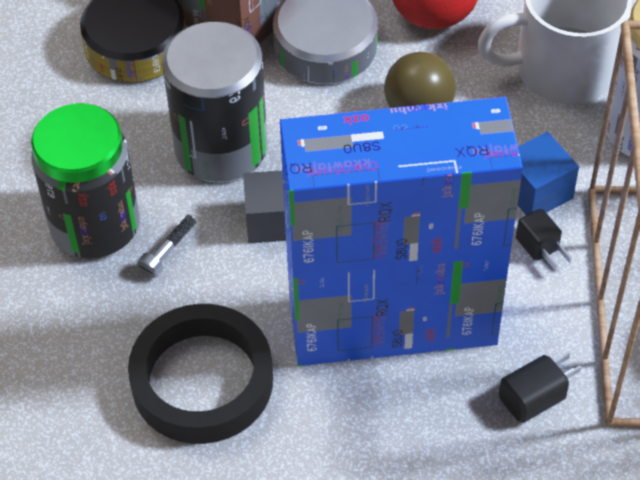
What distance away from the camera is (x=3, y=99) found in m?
1.322

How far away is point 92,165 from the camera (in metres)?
1.143

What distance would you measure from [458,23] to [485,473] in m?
0.418

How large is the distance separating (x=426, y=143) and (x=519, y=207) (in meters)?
0.249

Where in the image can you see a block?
(264, 206)

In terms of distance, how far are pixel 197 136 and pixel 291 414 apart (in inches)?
8.86

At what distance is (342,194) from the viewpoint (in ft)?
3.314

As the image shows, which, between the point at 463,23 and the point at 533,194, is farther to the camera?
the point at 463,23

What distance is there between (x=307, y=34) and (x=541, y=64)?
18.8cm

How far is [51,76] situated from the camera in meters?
1.336

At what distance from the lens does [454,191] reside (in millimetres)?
1021

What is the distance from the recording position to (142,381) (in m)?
1.139

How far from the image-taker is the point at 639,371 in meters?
1.166

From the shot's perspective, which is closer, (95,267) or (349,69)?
(95,267)

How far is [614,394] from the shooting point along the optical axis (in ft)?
3.626

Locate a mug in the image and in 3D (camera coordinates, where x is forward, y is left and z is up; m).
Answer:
(560, 52), at (1.264, -0.187, 0.145)

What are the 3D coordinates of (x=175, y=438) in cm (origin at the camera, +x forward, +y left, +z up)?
(113.7, 10.1, -13.8)

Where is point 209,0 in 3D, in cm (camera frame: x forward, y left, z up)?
(131.6, 8.9, 19.3)

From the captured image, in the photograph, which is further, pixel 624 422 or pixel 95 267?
pixel 95 267
